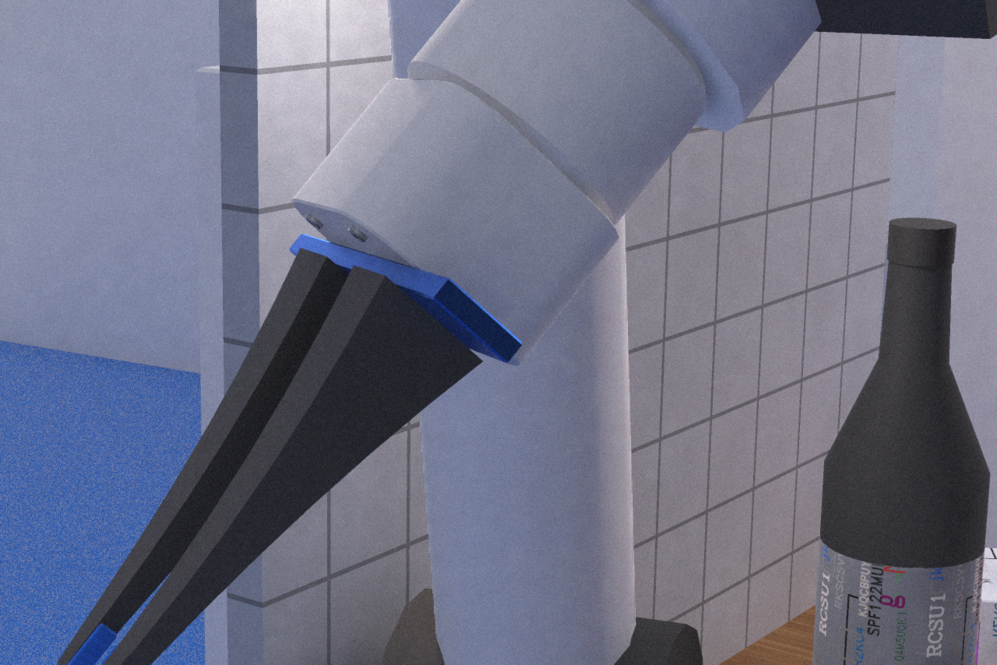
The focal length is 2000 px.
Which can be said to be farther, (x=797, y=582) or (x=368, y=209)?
(x=797, y=582)

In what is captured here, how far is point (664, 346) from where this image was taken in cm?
107.1

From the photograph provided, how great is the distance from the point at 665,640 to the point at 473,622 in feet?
0.274

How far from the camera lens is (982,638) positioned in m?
1.048

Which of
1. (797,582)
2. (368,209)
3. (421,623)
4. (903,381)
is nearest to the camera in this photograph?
(368,209)

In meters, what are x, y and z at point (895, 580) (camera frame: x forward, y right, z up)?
(0.906, 0.179, -0.112)

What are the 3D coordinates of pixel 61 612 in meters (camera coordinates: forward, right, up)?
(3.664, -0.799, -0.512)

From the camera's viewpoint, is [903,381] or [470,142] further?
[903,381]

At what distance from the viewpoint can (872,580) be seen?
91.0cm

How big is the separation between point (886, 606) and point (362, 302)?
0.514 m

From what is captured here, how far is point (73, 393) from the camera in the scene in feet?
16.941

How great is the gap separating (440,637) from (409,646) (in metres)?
0.017

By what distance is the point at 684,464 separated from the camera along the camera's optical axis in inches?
43.61

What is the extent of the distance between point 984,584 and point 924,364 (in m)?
0.212

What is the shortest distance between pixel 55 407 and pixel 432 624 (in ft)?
14.176

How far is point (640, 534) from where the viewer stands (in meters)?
1.079

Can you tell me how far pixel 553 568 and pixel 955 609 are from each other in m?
0.232

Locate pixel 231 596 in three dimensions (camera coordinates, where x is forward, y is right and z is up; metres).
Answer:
(0.839, -0.112, -0.111)

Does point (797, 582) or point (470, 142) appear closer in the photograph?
point (470, 142)

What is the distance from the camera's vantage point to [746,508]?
3.864 ft

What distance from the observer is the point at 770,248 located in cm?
115.4

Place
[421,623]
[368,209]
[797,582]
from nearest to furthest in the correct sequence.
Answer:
[368,209] → [421,623] → [797,582]

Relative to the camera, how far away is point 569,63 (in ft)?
1.532
